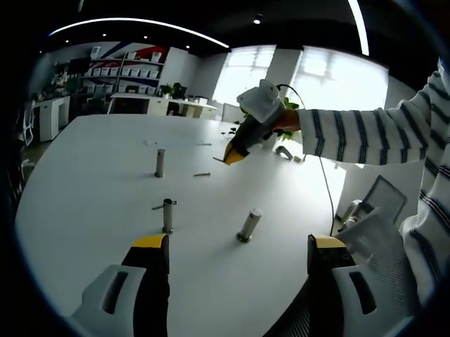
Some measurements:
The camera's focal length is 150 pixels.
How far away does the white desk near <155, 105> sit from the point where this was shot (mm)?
2317
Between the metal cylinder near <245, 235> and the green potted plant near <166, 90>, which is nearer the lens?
metal cylinder
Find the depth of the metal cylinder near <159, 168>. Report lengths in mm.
316
